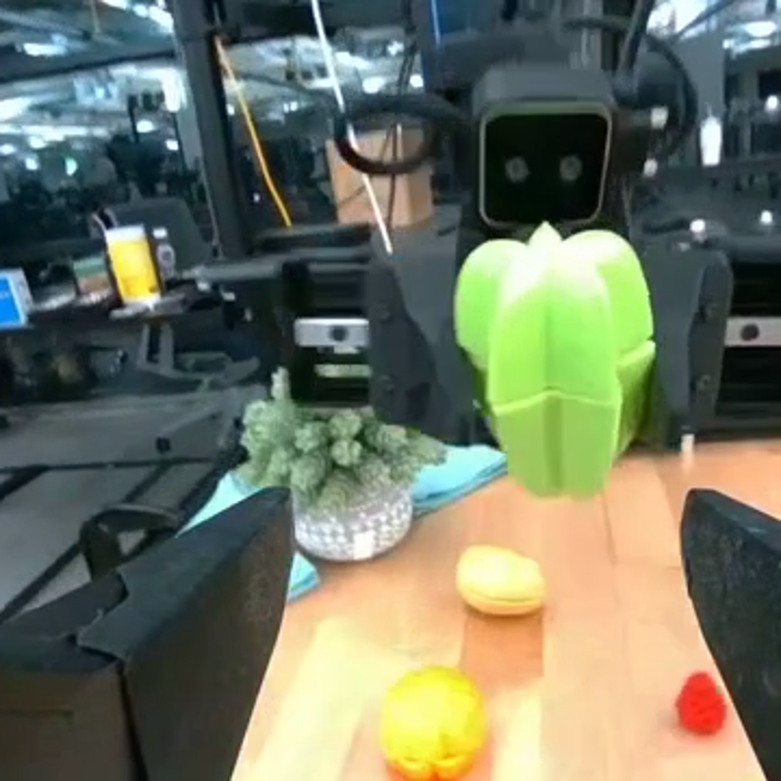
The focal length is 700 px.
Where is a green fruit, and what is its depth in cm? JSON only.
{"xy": [554, 304], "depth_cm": 16.7}
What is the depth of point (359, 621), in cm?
44.4
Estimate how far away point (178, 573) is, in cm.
7.3
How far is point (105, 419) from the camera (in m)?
3.553
